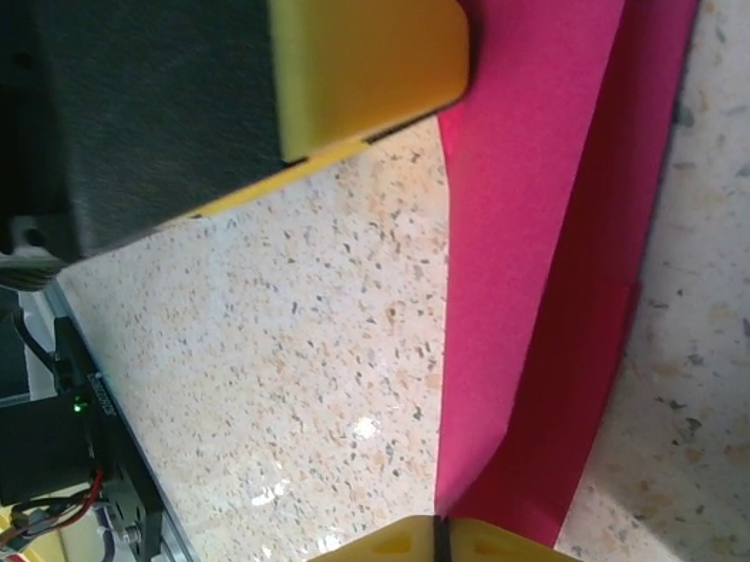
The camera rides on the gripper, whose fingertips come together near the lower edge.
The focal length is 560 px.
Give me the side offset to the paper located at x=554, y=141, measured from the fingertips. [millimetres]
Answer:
Right by 18 millimetres.
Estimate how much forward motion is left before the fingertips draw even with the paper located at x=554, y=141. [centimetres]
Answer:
2.5 centimetres.
